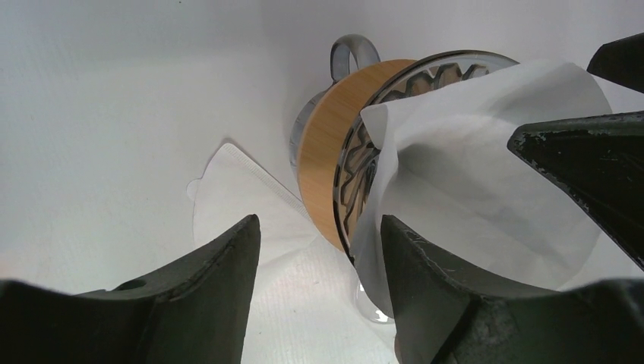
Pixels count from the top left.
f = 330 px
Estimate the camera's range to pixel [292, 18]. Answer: 10.2 in
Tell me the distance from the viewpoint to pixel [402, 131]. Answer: 5.1 in
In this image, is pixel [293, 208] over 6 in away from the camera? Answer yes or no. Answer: yes
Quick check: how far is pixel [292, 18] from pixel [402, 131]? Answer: 7.1 in
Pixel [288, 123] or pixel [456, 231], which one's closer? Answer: pixel [456, 231]
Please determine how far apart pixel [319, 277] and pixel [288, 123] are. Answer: 5.8 in
